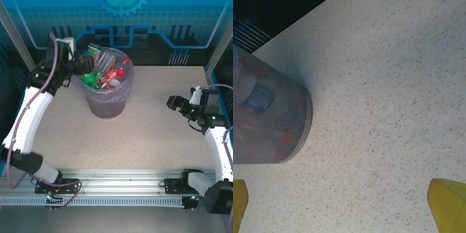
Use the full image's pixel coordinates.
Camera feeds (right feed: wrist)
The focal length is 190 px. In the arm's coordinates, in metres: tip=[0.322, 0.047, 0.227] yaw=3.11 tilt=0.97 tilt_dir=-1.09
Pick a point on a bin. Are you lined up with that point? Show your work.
Bin: at (265, 121)
Spot straight below the gripper: (430, 186)
Gap right in the picture ≈ -0.233 m
Gap up in the picture ≈ 0.113 m
Picture right, in the arm's axes = (cos(yaw), sin(yaw)) = (cos(3.11), sin(3.11)) = (-1.000, 0.032)
Picture up, in the arm's axes = (-sin(yaw), cos(yaw)) = (-0.032, -1.000)
Move = gap right × picture right + gap up × picture up = -0.233 × (-1.000, 0.032) + 0.113 × (-0.032, -1.000) = (0.229, -0.120) m
Goal = tip + move = (0.322, 0.047) + (0.229, -0.120) = (0.551, -0.073) m
Distance to move = √(0.229² + (-0.120)²) = 0.259 m
Lined up (within 0.02 m)? 0.259 ≥ 0.02, so no
